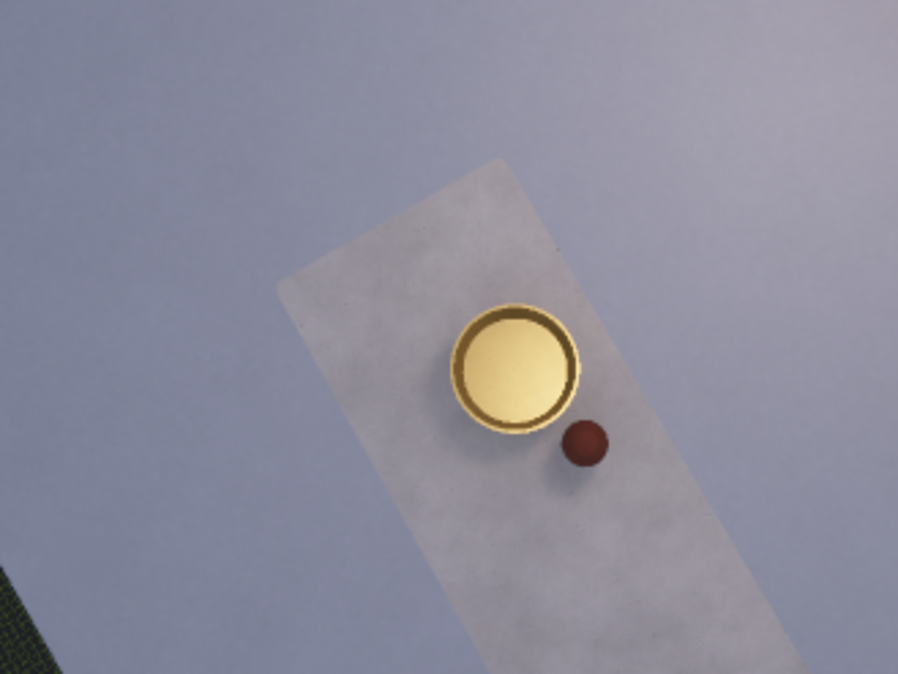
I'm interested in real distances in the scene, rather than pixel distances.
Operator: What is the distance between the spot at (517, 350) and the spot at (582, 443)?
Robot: 0.103 m
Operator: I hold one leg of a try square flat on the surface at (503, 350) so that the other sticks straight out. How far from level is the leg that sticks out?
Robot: 90°
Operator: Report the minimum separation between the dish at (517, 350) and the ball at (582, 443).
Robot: 0.013 m
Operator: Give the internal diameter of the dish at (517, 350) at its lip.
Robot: 0.104 m
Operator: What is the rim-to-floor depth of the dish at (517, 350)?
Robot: 0.026 m
